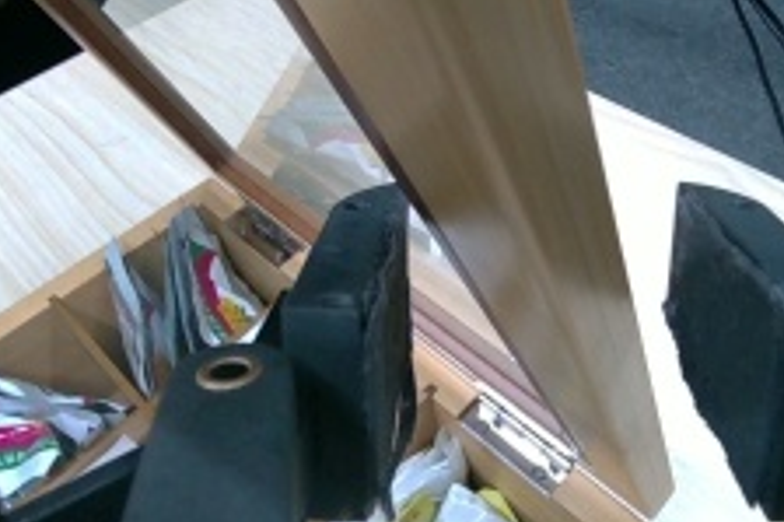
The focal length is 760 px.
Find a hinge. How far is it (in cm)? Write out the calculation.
Pixel: (505, 429)
Endpoints: (471, 408), (566, 479)
Size in the image = √((566 − 471)² + (479 − 408)²) = 119 px
Actual size ≈ 3.8 cm
Distance = focal length × actual size / size in the image = 760 × 3.8 / 119 = 24.3 cm
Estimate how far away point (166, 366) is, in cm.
27.1
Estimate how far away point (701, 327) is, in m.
0.090
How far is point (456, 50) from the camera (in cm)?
6.1
